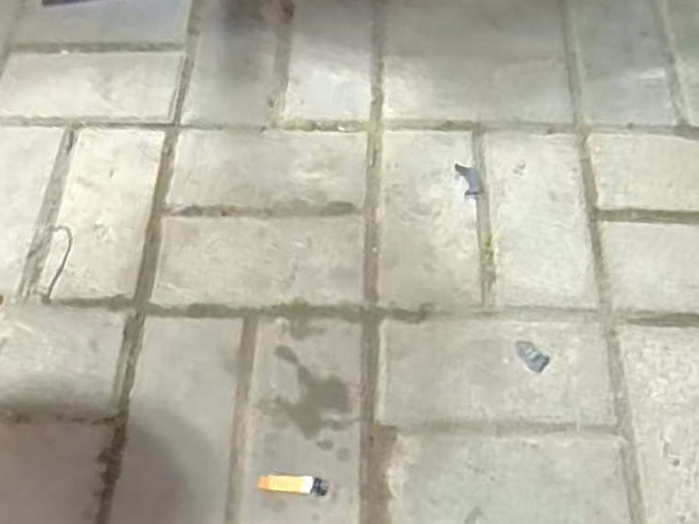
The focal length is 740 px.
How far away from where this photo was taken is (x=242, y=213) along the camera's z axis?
0.675 m

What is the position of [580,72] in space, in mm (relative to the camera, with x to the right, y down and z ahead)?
(234, -192, 746)

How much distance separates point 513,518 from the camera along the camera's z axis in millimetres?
547

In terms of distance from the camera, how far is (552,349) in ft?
1.998

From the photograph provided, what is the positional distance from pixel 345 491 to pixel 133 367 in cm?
20.1

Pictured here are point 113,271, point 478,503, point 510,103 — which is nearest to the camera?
point 478,503

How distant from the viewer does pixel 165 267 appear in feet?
2.135

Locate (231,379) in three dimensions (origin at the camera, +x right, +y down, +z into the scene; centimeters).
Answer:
(-9.7, 9.6, 60.7)

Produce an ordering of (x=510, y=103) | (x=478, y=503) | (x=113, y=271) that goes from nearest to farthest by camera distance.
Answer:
1. (x=478, y=503)
2. (x=113, y=271)
3. (x=510, y=103)

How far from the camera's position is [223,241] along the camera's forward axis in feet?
2.168

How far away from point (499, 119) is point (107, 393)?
0.439 meters

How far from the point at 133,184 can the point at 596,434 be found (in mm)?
464

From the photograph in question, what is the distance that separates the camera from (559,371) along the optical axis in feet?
1.971

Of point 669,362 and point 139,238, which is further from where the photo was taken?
point 139,238

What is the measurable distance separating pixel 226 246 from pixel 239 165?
8.7cm

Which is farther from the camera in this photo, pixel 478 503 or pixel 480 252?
pixel 480 252

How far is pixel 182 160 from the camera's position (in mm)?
706

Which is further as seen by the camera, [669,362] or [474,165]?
[474,165]

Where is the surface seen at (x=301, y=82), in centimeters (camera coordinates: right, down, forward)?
(-4.9, -18.2, 74.5)

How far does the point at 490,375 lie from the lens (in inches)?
23.67

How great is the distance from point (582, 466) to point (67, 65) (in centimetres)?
62.2

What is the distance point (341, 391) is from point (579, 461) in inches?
7.52

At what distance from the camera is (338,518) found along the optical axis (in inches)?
21.73
